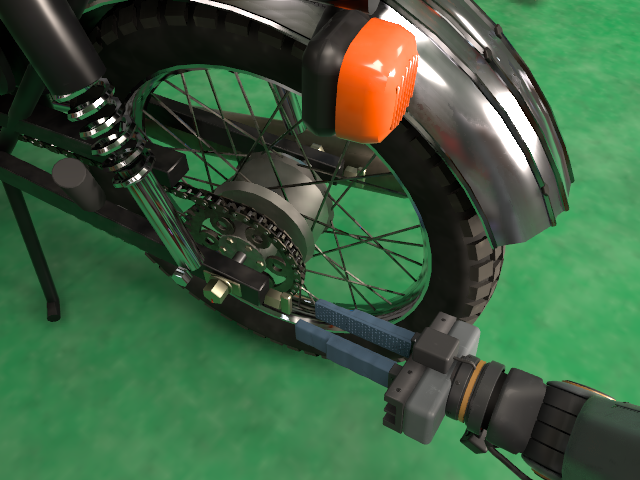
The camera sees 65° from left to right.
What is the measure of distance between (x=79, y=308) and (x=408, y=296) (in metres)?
0.618

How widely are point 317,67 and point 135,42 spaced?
0.297 metres

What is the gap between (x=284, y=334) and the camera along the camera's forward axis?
0.822 m

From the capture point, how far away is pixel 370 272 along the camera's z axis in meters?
0.988

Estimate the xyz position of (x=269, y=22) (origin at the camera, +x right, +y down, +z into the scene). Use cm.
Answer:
(-3.9, -16.6, 38.5)

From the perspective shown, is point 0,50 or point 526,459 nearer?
point 526,459

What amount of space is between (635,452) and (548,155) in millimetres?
229

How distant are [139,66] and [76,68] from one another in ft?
0.435

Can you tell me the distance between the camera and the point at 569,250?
40.75 inches

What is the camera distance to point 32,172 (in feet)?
2.153

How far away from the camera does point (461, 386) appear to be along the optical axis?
461mm

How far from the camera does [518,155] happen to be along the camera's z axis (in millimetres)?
404

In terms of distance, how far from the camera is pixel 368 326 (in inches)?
21.52

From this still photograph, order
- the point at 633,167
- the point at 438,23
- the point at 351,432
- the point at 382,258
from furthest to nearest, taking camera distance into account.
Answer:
1. the point at 633,167
2. the point at 382,258
3. the point at 351,432
4. the point at 438,23

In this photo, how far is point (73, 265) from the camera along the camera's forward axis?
0.983 metres

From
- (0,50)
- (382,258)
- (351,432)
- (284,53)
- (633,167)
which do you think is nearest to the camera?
(284,53)

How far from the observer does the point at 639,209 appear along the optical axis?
1115mm

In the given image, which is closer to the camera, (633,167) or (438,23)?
(438,23)

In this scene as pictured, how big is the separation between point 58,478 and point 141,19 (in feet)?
2.135

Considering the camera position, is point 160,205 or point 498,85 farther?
point 160,205

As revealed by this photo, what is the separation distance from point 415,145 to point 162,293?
0.658 meters

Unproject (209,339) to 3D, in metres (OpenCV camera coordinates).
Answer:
(-0.195, 0.175, 0.886)

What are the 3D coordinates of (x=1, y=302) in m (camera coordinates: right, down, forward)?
(-0.586, 0.115, 0.926)
